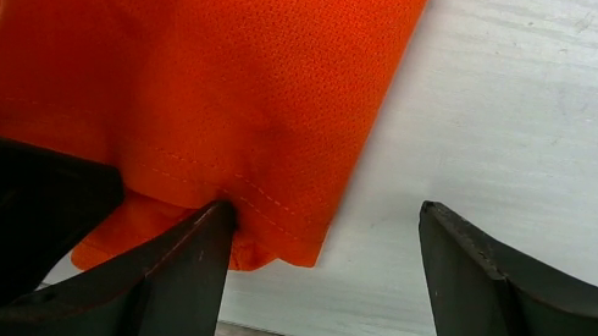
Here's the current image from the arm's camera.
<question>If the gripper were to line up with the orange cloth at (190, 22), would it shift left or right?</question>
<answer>Left.</answer>
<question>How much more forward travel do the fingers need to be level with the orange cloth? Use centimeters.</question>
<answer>About 2.7 cm.</answer>
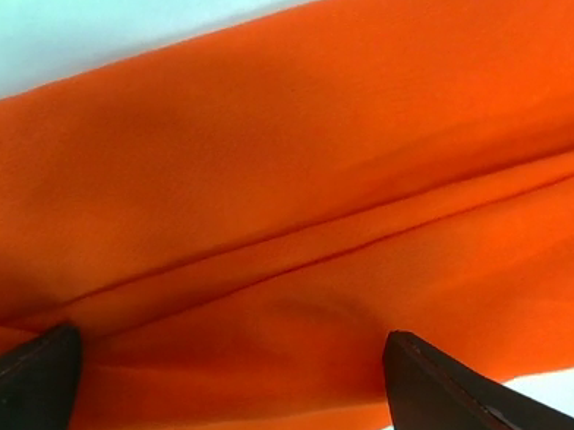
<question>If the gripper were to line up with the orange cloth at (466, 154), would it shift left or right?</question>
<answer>Right.</answer>
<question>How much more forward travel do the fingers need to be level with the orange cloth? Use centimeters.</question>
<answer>About 4.0 cm.</answer>
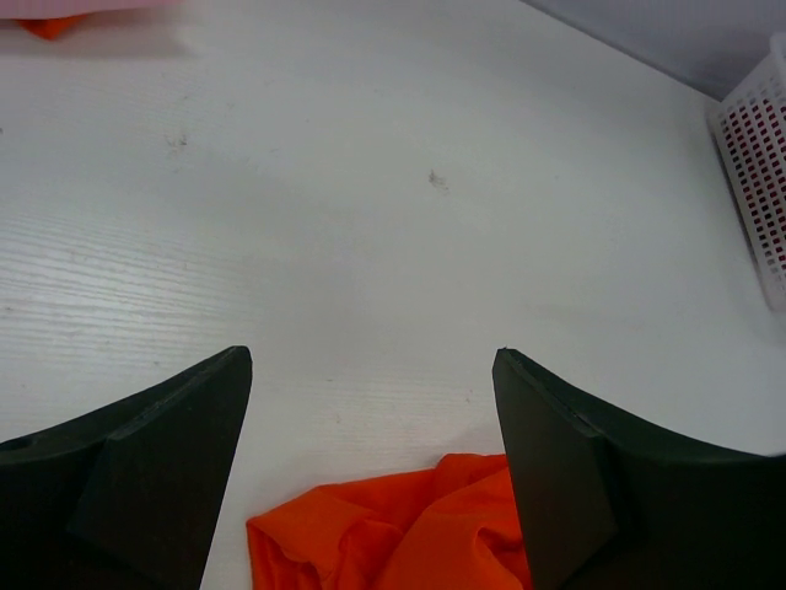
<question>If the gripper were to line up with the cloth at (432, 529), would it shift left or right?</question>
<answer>Right.</answer>
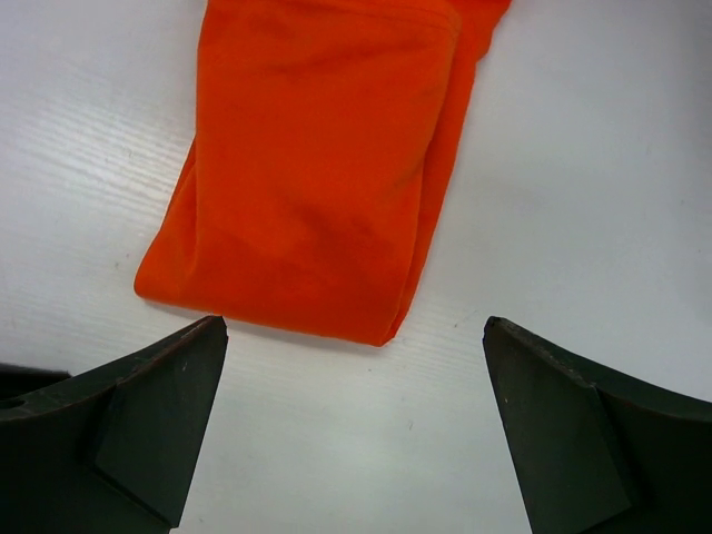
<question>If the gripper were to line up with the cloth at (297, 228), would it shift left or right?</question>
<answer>Left.</answer>
